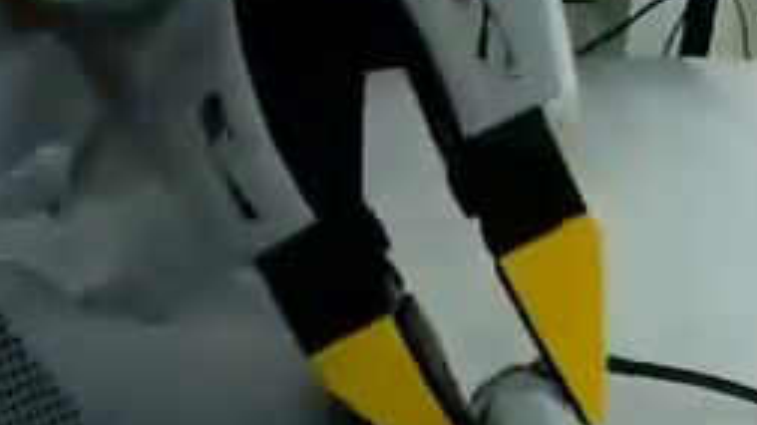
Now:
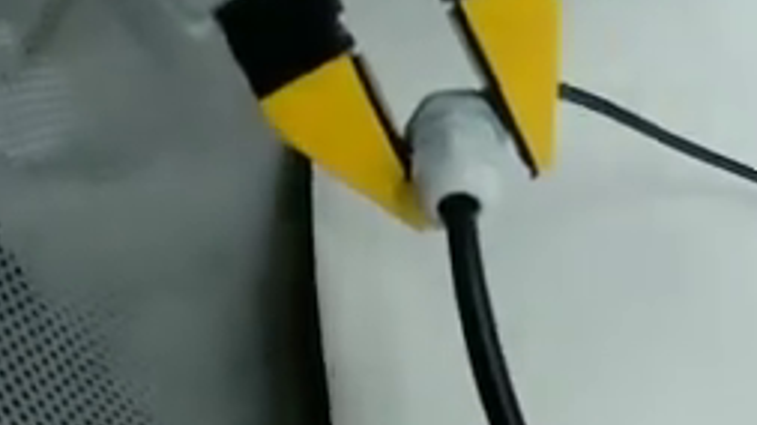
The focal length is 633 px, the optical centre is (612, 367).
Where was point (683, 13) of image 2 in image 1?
[721, 180]
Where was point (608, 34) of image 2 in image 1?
[650, 208]
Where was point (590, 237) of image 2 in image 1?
out of view
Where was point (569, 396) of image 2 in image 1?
out of view
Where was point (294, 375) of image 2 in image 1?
out of view
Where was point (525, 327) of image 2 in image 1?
out of view
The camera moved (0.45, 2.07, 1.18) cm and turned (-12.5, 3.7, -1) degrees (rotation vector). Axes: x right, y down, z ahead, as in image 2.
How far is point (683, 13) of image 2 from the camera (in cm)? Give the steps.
In image 1: (721, 180)
Lens distortion: too large to triangulate
Estimated depth ≈ 37.5 cm
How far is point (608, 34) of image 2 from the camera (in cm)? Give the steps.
In image 1: (650, 208)
Lens distortion: too large to triangulate
Estimated depth ≈ 34.5 cm
